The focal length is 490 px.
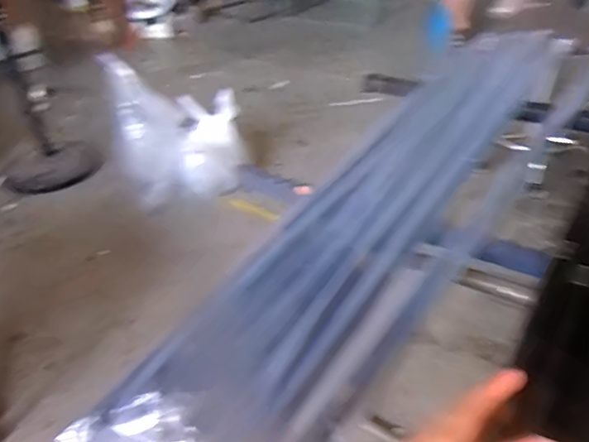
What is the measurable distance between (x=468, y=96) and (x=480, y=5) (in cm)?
180.9

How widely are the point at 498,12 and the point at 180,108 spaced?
1.447 meters

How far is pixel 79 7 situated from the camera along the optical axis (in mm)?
2482

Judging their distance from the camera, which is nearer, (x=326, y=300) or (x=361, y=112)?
(x=326, y=300)

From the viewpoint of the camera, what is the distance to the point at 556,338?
45.1 centimetres

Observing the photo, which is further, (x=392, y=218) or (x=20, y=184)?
(x=20, y=184)

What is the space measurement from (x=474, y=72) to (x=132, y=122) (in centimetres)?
101.2

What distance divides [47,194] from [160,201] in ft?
1.581

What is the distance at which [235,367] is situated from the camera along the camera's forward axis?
19.21 inches

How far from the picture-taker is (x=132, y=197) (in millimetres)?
1552

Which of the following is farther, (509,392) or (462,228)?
(462,228)

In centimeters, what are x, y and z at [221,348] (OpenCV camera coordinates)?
(-7.4, 13.0, 49.4)

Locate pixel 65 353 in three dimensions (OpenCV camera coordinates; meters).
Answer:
(-0.543, 0.313, 1.148)

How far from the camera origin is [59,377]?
3.664 ft

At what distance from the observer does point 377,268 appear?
569mm

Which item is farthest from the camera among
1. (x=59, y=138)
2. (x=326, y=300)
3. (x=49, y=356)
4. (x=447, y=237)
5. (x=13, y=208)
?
(x=59, y=138)

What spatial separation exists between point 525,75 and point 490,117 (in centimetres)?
27.3

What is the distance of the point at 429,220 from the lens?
2.103 feet

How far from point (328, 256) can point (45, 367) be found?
868 millimetres

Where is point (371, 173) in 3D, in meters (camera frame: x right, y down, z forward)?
(0.117, -0.072, 0.741)

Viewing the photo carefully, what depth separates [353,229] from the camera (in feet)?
2.047

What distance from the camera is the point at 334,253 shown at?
1.945 feet

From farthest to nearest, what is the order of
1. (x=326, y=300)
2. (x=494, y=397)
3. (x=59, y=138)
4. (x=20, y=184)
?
(x=59, y=138) > (x=20, y=184) > (x=326, y=300) > (x=494, y=397)
